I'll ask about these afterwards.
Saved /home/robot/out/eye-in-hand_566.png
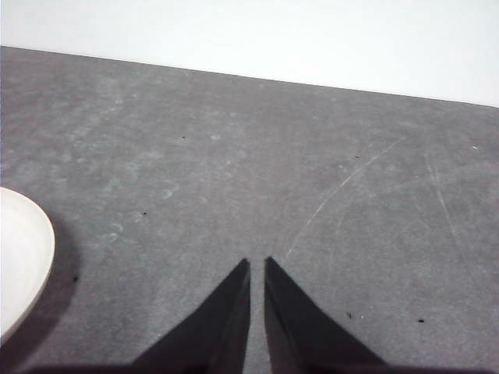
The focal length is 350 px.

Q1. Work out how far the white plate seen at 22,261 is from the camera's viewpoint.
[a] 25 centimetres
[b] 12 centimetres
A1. [a]

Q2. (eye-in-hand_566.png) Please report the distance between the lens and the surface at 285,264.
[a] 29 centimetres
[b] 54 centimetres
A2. [a]

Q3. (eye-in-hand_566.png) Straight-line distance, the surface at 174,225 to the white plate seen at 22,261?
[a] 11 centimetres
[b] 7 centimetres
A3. [a]

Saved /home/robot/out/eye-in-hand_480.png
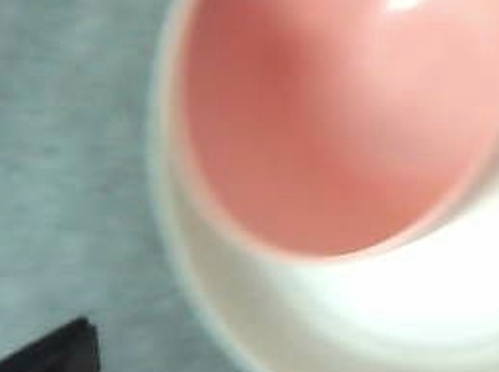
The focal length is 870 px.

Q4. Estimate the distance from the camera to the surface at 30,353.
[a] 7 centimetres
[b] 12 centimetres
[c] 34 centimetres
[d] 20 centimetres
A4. [b]

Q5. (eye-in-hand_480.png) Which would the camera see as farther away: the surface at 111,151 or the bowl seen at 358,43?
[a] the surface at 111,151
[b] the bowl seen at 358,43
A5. [a]

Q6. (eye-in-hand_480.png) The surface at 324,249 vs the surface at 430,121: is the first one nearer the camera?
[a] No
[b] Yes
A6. [b]

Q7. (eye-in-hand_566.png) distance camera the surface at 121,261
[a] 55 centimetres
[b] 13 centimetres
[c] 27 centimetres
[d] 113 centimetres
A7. [c]

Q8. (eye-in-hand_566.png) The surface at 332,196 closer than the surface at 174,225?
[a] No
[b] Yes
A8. [a]

